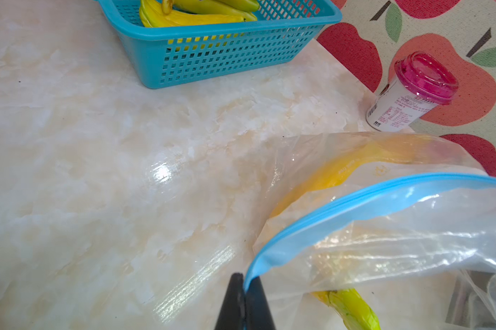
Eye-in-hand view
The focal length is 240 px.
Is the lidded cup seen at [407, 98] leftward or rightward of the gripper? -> right
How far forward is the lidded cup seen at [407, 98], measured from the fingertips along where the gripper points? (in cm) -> approx. 30 cm
